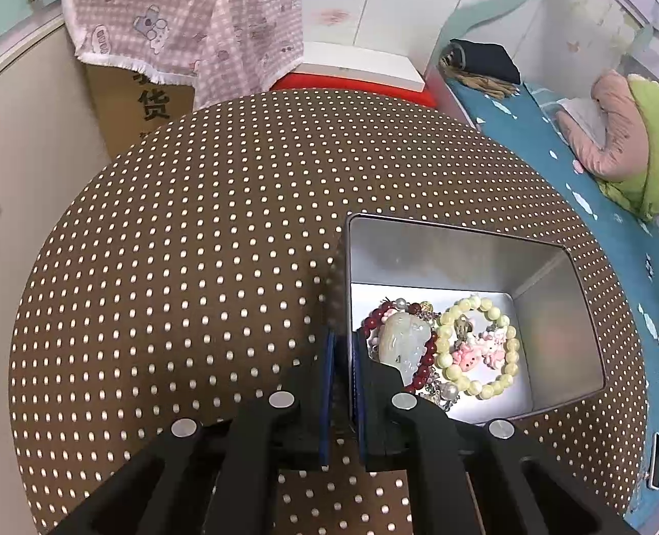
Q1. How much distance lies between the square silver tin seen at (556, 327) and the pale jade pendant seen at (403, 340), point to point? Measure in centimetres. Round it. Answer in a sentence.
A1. Measured point to point, the square silver tin seen at (556, 327) and the pale jade pendant seen at (403, 340) are 10 centimetres apart.

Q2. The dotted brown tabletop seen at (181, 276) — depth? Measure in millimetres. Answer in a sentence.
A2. Relative to the camera, the dotted brown tabletop seen at (181, 276) sits at a depth of 184 millimetres.

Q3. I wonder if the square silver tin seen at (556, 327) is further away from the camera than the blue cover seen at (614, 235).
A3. No

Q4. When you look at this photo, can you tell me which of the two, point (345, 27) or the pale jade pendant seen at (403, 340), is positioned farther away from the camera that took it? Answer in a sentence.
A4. Of point (345, 27) and the pale jade pendant seen at (403, 340), the one farther from the camera is point (345, 27).

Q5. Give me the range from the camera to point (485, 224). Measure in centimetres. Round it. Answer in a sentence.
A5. Seen from the camera, point (485, 224) lies at a depth of 25 centimetres.

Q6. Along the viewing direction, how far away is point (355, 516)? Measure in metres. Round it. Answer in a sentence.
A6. The distance from the camera to point (355, 516) is 0.13 metres.

